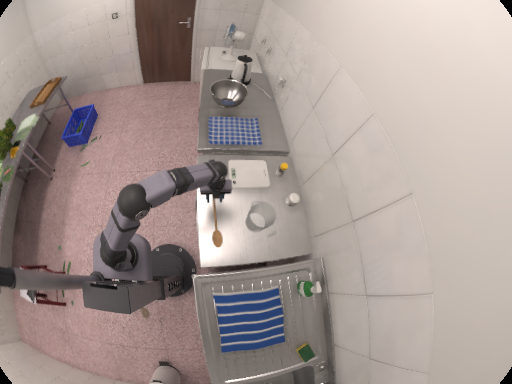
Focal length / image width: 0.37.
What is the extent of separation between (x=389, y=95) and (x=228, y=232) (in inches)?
34.36

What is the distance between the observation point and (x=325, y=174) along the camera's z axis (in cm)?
83.3

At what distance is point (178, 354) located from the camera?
1.134m

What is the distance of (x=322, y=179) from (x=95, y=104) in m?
3.249

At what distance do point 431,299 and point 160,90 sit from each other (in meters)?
3.297

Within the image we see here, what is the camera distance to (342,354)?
59.2 cm

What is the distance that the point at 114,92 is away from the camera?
2064 millimetres

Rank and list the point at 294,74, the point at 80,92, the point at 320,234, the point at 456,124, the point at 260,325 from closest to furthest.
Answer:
the point at 456,124
the point at 260,325
the point at 320,234
the point at 294,74
the point at 80,92

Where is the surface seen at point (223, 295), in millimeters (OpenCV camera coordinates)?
(-143, 454, 726)

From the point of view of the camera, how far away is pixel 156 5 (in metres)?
1.189

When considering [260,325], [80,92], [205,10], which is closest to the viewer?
[260,325]

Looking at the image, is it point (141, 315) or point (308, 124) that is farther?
point (141, 315)

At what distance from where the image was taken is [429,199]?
1.145 feet

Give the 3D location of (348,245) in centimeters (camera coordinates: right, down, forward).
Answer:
(37.8, 21.9, 67.9)

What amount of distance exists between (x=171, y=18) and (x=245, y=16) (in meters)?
0.936

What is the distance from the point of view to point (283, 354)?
2.157ft

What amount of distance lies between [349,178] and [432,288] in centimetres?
50.9

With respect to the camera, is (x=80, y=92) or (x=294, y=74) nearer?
(x=294, y=74)

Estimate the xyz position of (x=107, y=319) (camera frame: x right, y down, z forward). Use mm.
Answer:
(-1398, 1200, 1064)

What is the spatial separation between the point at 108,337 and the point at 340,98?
2.527 meters

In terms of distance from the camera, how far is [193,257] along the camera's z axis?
5.115 ft

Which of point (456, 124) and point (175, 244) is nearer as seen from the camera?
point (456, 124)

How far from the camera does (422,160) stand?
36.6 cm
